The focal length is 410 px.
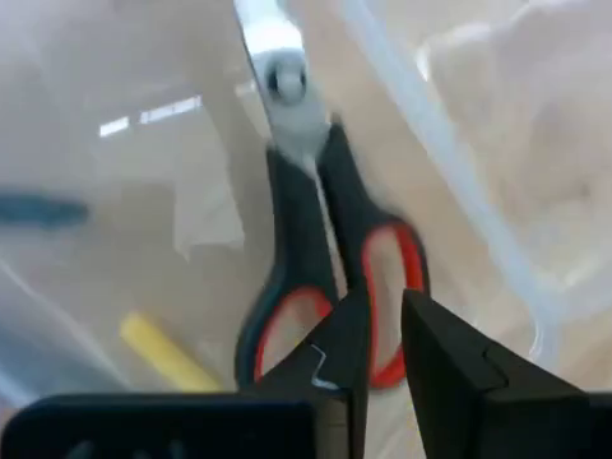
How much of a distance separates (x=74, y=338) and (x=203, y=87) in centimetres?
9.3

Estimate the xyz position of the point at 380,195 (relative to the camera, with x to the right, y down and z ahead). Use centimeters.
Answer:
(3.1, -1.4, 16.8)

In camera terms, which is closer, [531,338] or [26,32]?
[26,32]

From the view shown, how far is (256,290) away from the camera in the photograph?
157 mm

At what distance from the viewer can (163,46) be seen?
138 millimetres

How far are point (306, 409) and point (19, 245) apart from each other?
0.13 m

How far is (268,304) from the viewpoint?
0.15m

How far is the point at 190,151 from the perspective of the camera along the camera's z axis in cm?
14.4

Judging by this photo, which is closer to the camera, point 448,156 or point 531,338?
point 448,156

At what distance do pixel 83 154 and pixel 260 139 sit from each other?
0.06 metres

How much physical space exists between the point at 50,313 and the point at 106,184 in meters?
0.04

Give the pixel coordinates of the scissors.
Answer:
(319, 242)

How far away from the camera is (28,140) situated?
13.1cm

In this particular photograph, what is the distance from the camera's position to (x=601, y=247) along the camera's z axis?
0.690ft

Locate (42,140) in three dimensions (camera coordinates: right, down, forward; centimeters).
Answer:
(-7.8, -2.7, 13.2)

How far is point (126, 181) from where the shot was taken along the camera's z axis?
14.0cm

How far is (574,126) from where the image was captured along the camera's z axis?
0.20m
